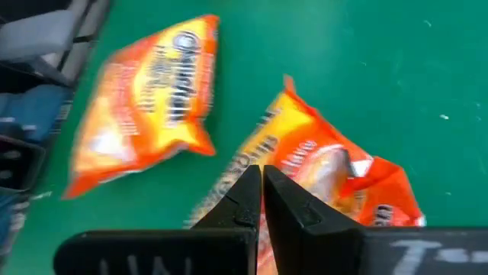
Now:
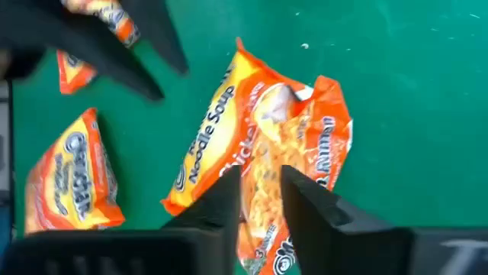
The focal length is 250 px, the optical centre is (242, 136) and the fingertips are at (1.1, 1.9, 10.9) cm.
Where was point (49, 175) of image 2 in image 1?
[145, 62]
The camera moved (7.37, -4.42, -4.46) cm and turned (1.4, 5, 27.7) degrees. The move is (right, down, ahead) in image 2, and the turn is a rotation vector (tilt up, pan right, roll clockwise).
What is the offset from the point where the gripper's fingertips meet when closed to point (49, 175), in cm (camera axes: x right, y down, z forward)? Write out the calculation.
Match in image 1: (145, 62)
Lens distortion: small
With the camera's turn undone = (145, 62) rotated by (-1.4, -5, -27.7) degrees = (97, 126)
Disparity in y = 126 - 175 = -49 px
Pixels from centre = 126 - 136 = -10 px
Depth = (focal length × move down - pixels from centre × move ahead) / disparity = (250 × (-4.42) - (-10) × (-4.46)) / (-49) = (-1105 - 44.6) / (-49) = -1149.6 / (-49) = 23.5 cm
Right of the camera ≈ -18.5 cm
Down from the camera ≈ 3.7 cm
From the fingertips = (right, down, depth) - fingertips = (-18.5, 3.7, 23.5) - (1.1, 1.9, 10.9) = (-19.6, 1.8, 12.6) cm
Would the fingertips close on that exact spot? no
